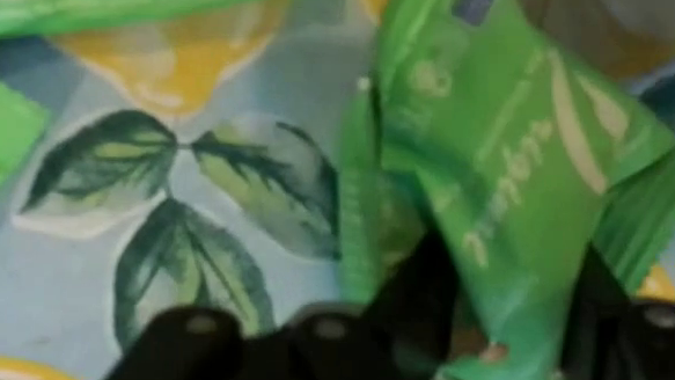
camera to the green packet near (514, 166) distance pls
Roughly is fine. Approximately 14 cm.
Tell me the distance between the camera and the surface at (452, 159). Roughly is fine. It's 14 cm away.
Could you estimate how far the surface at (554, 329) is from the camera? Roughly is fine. 15 cm, roughly.
